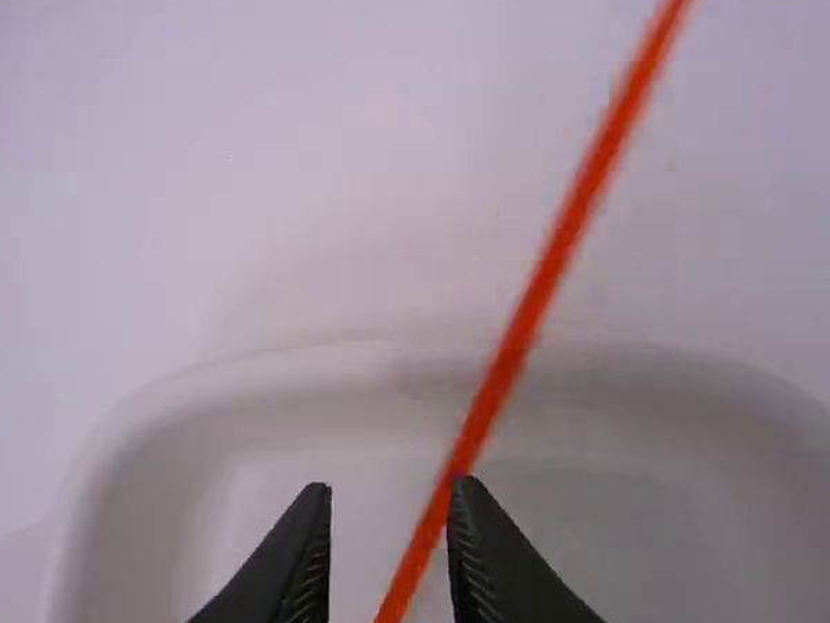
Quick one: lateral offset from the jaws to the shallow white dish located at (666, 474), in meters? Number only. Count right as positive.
0.068
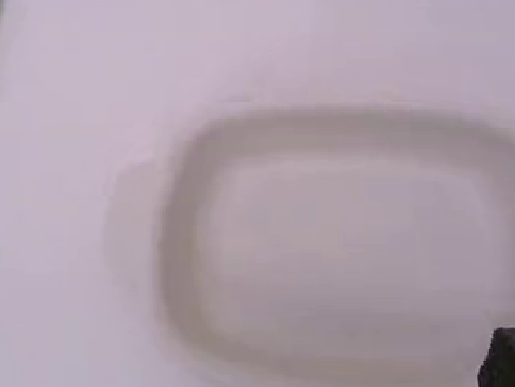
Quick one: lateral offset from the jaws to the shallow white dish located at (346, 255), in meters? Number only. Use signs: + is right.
0.072
